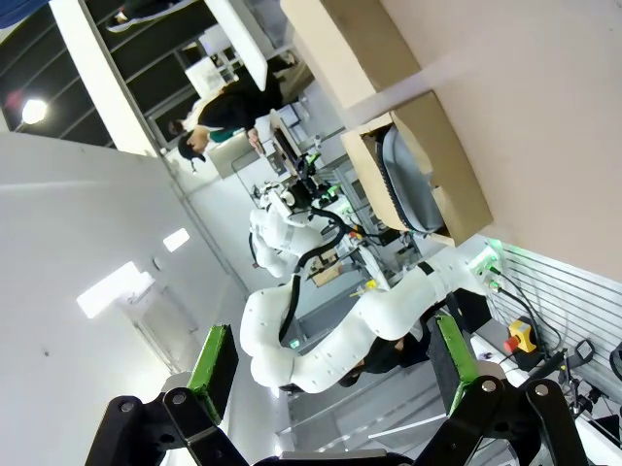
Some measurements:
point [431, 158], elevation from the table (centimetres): 6
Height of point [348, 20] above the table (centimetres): 7
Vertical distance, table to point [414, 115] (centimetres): 5
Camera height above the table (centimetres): 29
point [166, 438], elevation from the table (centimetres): 37
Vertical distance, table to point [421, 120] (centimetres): 5
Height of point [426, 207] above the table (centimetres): 8
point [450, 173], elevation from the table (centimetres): 4
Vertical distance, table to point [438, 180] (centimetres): 7
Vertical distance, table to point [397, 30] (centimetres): 0
